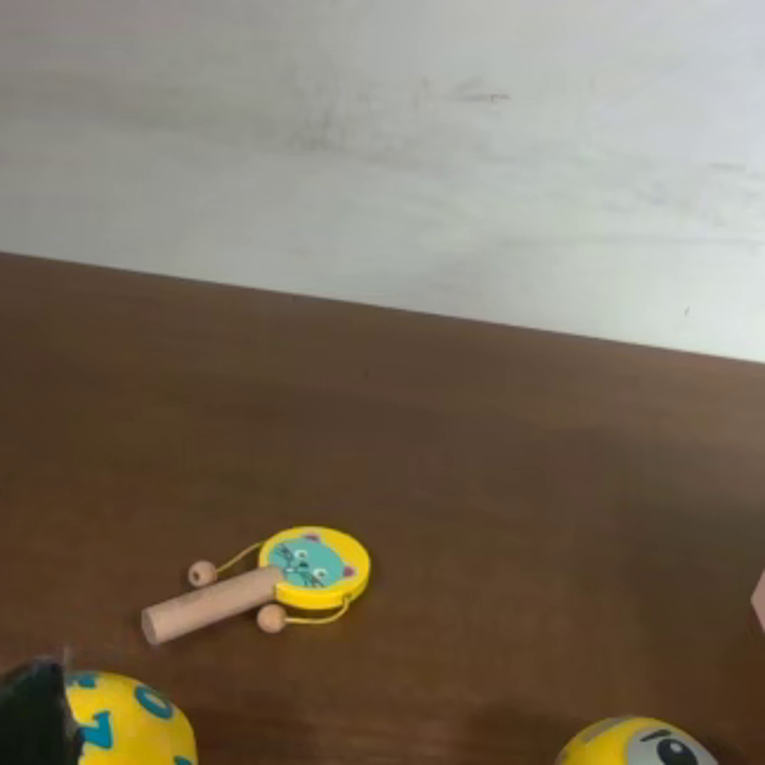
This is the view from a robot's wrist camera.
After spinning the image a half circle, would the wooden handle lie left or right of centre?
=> right
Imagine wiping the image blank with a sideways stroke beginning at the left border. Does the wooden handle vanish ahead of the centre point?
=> yes
